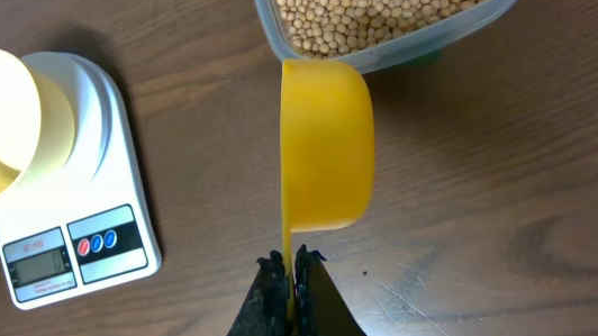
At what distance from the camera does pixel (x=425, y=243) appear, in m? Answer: 0.27 meters
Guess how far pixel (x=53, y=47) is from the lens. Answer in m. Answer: 0.35 meters
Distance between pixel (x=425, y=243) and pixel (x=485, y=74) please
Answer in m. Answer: 0.13 meters
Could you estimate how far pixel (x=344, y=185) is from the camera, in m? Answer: 0.10 meters
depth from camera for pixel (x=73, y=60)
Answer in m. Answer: 0.30 meters
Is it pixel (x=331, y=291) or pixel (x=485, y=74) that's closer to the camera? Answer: Pixel (x=331, y=291)
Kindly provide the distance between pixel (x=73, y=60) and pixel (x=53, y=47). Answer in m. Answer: 0.08 meters
